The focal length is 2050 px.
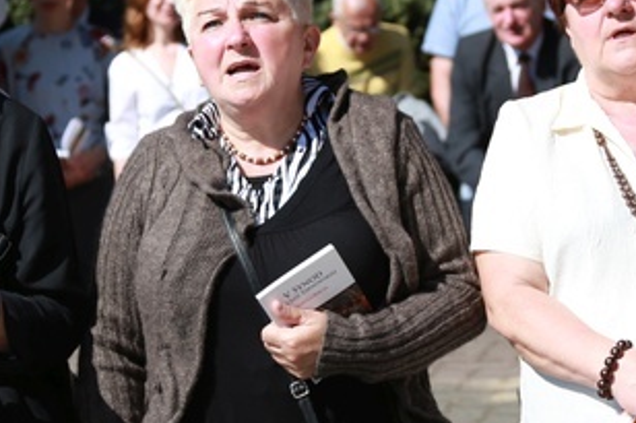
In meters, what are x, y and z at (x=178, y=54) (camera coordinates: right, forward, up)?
(-0.60, 8.87, 0.68)

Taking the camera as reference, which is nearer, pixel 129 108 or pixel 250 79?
pixel 250 79

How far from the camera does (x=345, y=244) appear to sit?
393 centimetres

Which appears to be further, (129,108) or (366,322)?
(129,108)

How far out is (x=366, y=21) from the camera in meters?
10.0

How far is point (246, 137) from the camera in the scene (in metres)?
4.07

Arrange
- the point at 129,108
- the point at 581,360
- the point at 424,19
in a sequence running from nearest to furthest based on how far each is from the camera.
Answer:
1. the point at 581,360
2. the point at 129,108
3. the point at 424,19

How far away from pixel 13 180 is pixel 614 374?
122cm

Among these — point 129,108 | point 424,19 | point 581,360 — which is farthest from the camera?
point 424,19

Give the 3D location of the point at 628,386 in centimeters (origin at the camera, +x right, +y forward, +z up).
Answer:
(54, 354, -30)

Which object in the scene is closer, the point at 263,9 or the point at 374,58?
the point at 263,9

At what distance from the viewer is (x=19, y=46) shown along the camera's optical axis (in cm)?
974

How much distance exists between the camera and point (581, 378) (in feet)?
11.8

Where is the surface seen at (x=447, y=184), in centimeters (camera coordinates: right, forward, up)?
(26, 413, 5)

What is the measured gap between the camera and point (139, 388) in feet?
13.3

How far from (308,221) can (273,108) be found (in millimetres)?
238

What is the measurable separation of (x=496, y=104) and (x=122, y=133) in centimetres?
172

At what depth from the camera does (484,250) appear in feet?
12.5

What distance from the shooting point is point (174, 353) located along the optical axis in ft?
13.0

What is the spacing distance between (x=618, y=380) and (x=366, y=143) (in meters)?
0.74

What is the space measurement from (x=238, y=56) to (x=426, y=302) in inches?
23.3

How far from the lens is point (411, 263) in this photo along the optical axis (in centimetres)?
394

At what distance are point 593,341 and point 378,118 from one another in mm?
696
